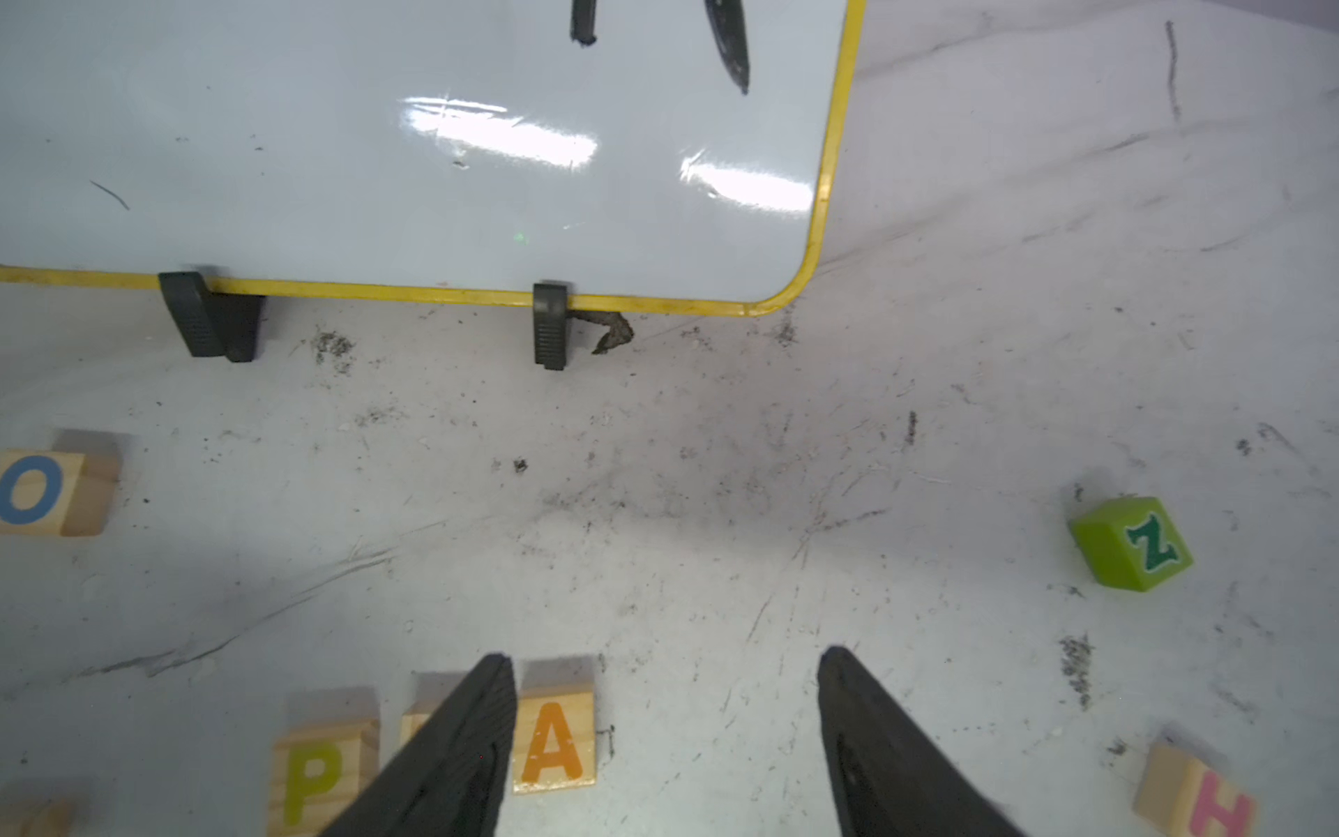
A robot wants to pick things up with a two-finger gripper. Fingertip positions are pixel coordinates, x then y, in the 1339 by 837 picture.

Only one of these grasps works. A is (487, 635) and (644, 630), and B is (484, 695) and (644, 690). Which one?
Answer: B

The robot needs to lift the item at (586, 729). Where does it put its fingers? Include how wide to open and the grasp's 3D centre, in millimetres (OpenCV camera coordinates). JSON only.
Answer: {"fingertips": [[494, 734], [624, 725]], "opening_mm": 50, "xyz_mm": [-40, 117, 184]}

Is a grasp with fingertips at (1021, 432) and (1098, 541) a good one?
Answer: No

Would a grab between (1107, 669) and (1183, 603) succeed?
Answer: No

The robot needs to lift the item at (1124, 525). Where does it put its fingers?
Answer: [[1073, 607], [1152, 478]]

